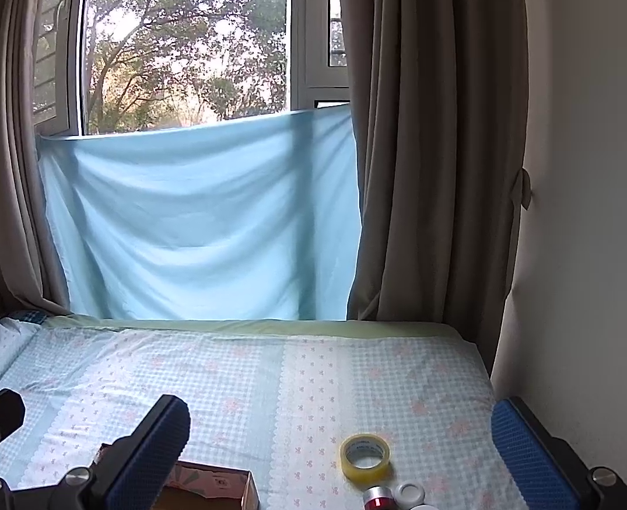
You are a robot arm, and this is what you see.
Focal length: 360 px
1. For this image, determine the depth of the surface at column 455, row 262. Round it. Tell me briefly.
Somewhere near 102 cm.
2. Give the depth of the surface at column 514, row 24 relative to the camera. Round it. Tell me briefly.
Around 70 cm.
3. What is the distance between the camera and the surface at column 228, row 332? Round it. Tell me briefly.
Maybe 103 cm.
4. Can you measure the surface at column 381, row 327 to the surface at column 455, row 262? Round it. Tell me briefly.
I'd say 30 cm.
